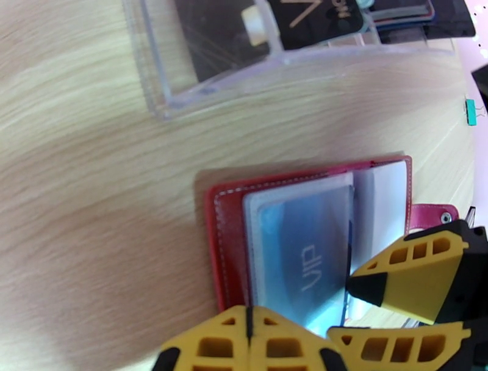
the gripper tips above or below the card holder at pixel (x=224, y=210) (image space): Below.
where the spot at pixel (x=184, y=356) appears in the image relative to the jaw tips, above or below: Below.
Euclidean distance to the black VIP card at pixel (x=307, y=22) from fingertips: 10cm.
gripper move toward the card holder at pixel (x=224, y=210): 1cm to the left, 4cm up and 2cm forward.
